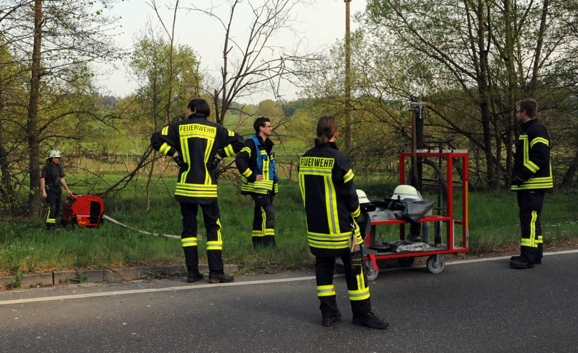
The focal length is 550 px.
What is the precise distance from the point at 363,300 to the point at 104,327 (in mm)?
2147

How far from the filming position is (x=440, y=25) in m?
17.4

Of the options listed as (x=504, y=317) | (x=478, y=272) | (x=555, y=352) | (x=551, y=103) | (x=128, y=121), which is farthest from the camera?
(x=551, y=103)

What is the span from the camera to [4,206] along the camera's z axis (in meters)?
7.70

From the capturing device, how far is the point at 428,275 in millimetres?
6711

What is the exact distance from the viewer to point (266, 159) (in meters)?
7.85

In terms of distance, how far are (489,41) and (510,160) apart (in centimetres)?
451

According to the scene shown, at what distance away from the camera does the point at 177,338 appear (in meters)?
4.32

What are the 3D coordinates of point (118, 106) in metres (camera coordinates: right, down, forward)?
(-3.81, -1.56, 12.41)

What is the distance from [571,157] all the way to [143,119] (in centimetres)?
1141

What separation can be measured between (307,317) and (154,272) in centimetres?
234

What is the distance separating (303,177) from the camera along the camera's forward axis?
4.71 m

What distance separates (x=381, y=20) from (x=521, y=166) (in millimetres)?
11915

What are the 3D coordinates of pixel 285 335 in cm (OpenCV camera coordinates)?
(-3, 128, 446)

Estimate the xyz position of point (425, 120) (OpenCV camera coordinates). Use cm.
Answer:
(468, -192, 1906)

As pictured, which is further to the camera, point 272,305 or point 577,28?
point 577,28

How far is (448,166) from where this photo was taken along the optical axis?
6840 mm

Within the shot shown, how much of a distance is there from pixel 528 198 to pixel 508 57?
35.5 feet

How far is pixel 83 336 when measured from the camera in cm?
430

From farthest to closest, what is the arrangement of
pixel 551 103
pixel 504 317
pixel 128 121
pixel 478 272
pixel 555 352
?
pixel 551 103 > pixel 128 121 > pixel 478 272 > pixel 504 317 > pixel 555 352

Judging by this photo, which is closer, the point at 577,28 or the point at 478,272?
the point at 478,272

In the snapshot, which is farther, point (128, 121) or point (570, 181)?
point (570, 181)

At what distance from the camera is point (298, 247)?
7793mm
